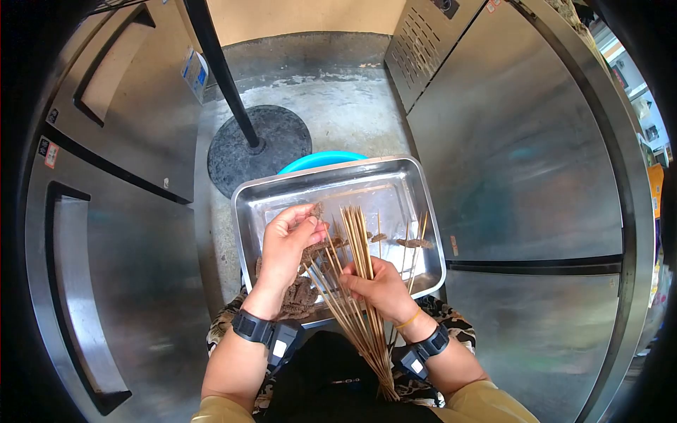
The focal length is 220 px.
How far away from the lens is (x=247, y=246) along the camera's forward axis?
1.223 feet

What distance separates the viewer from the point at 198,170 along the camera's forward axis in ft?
2.322

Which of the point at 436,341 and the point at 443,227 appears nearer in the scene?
the point at 436,341

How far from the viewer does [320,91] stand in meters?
0.856

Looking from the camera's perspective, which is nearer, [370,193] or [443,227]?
[370,193]

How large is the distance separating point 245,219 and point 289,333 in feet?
0.785

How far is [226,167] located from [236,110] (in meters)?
0.288

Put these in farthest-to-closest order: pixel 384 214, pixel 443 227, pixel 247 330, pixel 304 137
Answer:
pixel 304 137, pixel 443 227, pixel 384 214, pixel 247 330

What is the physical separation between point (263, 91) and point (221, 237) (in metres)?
0.662

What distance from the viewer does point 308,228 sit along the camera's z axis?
0.976ft

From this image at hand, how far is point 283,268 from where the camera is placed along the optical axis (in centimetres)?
26.0

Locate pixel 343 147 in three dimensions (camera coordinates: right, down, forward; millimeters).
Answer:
(-14, -273, 829)

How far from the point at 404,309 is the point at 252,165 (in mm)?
685

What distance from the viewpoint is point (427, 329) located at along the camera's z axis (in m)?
0.260

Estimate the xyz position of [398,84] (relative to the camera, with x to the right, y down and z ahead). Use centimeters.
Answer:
(21.6, -55.8, 77.7)

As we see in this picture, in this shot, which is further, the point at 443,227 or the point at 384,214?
the point at 443,227

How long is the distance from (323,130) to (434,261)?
0.671m

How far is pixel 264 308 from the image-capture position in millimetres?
243

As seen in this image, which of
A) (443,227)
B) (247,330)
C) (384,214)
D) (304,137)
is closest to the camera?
(247,330)

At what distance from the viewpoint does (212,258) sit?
68.7cm

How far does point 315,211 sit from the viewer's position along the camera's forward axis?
319 mm

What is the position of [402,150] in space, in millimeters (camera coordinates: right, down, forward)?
(236, -282, 877)

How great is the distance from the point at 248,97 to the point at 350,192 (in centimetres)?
72.9
